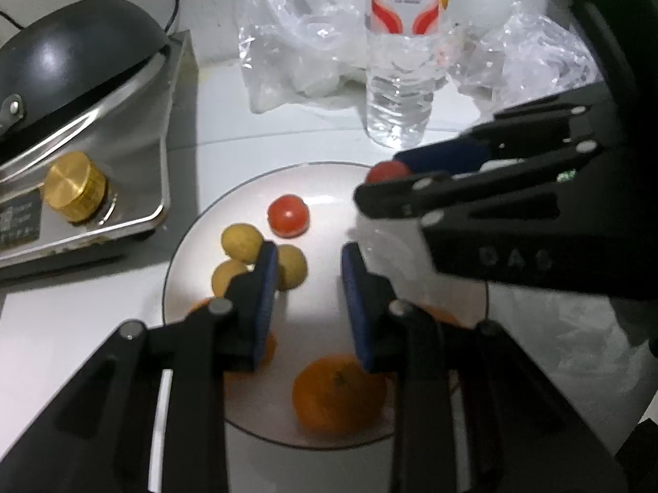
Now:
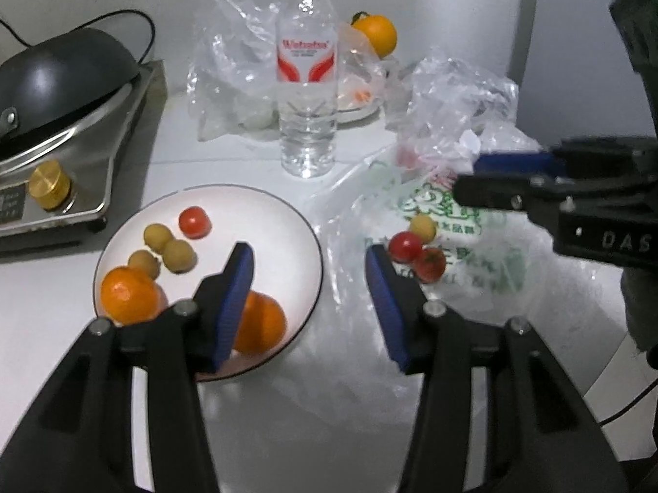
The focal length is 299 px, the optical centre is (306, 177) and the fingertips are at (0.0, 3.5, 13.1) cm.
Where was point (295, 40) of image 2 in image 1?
out of view
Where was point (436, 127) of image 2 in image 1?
[530, 89]
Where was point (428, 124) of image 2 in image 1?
[521, 87]
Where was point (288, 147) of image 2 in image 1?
[374, 113]
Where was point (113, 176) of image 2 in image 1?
[167, 164]
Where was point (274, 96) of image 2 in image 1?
[351, 54]
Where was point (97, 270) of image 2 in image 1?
[165, 295]
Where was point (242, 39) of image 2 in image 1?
out of view
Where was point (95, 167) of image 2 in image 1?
[137, 154]
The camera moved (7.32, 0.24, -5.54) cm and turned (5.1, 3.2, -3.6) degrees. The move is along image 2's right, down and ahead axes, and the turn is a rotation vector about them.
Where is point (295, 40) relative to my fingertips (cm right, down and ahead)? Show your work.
Same point in image 1: out of view, so can't triangulate
Depth by eye ≈ 24.6 cm
Right of the camera ≈ -0.9 cm
Down from the camera ≈ -12.2 cm
Offset = (right, down, depth) − fingertips = (-0.9, -12.2, 24.6) − (0.0, 3.5, 13.1) = (-0.9, -15.7, 11.5) cm
Between the fingers? no
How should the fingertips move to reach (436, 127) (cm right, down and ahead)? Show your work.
Same point in image 1: (530, 89)
Lens distortion: too large to triangulate
Depth by eye ≈ 30.2 cm
Right of the camera ≈ 14.3 cm
Down from the camera ≈ -5.4 cm
Offset = (right, down, depth) − fingertips = (14.3, -5.4, 30.2) − (0.0, 3.5, 13.1) = (14.3, -8.9, 17.1) cm
Between the fingers? no
